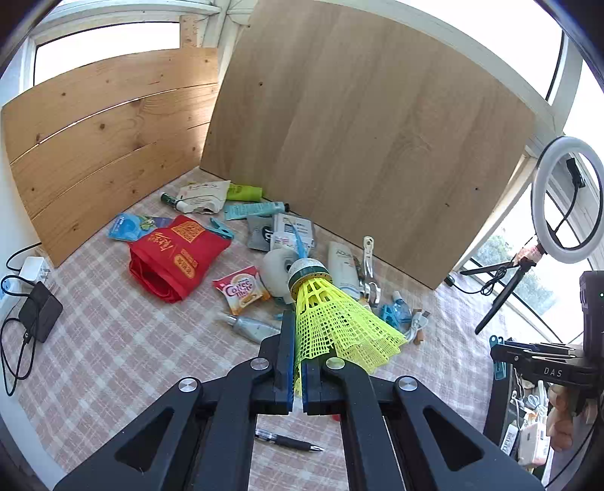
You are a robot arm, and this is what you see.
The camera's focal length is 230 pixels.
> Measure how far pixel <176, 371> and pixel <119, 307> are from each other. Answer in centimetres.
That's roughly 11.0 centimeters.
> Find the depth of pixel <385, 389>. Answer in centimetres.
It's roughly 6.9 centimeters from the lens.
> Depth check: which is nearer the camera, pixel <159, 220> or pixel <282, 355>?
The nearer one is pixel <282, 355>.
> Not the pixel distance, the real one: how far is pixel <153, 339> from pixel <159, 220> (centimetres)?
Best guess: 19.1 centimeters.
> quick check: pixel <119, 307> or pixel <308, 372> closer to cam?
Pixel <308, 372> is closer to the camera.
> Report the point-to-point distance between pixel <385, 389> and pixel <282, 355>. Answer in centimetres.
Roughly 4.1 centimeters in a straight line.
